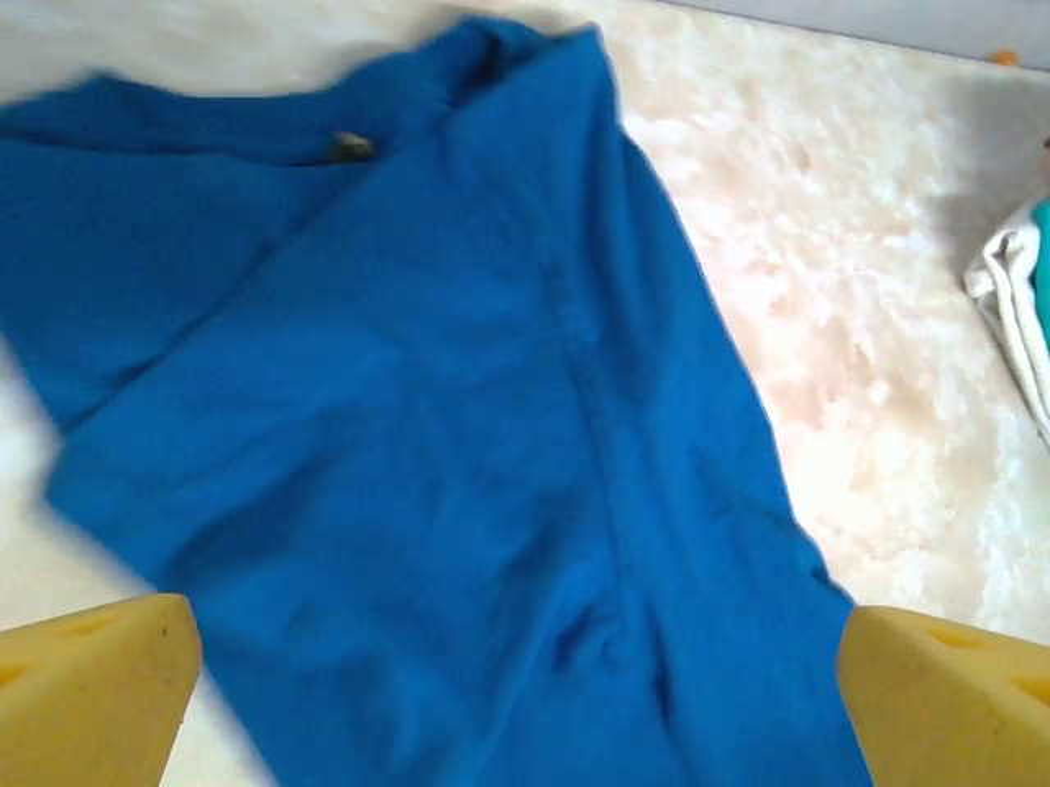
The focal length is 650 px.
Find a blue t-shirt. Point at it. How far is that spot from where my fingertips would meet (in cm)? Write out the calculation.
Where the fingertips would meet: at (519, 634), depth ≈ 9.4 cm
Blue t-shirt: at (410, 405), depth ≈ 21.8 cm
Forward = object depth − fingertip depth = 21.8 − 9.4 = 12.4 cm
Right of the fingertips ≈ -3.6 cm
Down from the fingertips ≈ -3.2 cm
Straight-line distance = √(forward² + right² + down²) = √(12.4² + (-3.6)² + (-3.2)²) = 13.3 cm
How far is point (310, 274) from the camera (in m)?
0.213
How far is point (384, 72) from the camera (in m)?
0.246
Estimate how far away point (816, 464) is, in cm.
30.2
